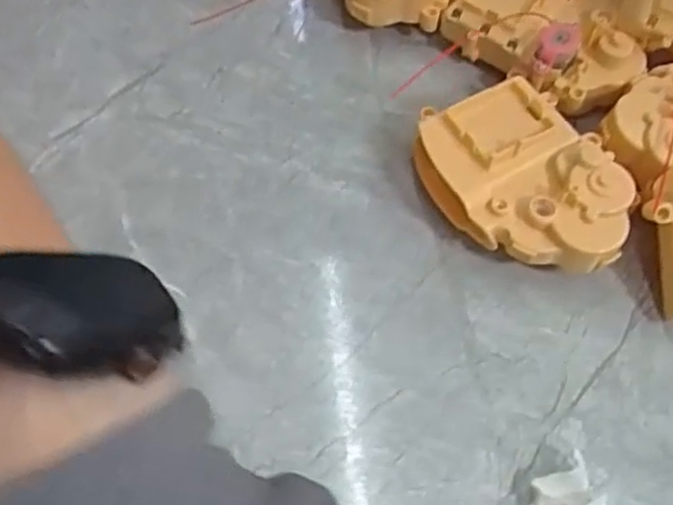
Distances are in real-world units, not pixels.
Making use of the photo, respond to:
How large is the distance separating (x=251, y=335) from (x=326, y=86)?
14.0 centimetres

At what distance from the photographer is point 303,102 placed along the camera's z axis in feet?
1.224

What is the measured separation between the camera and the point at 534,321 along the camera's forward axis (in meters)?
0.320

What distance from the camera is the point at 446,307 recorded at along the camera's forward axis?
1.049ft

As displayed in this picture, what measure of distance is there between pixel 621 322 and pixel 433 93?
145 mm

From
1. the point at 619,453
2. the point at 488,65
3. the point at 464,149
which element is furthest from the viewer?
the point at 488,65

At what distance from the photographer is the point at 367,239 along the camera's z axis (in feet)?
1.103

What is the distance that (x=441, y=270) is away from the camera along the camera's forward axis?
1.081 feet

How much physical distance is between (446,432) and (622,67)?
196 mm

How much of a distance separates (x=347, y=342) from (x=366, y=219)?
0.061 metres

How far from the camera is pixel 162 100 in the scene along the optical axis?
1.212ft

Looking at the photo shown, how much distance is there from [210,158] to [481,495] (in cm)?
19.3

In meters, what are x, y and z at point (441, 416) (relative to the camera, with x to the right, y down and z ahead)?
(0.043, 0.067, 0.299)

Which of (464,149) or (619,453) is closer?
(619,453)

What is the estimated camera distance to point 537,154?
12.83 inches

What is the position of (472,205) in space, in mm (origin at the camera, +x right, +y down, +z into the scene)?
(58, -20, 312)

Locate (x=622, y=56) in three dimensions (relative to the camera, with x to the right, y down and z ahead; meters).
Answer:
(0.138, -0.095, 0.351)

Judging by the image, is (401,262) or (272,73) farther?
(272,73)

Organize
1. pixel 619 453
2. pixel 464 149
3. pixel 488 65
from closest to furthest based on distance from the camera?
pixel 619 453, pixel 464 149, pixel 488 65

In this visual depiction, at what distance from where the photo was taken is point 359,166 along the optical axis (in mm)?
355

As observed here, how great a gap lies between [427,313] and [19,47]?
24.7cm

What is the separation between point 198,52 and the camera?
386 millimetres

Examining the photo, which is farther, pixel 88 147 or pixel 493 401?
pixel 88 147
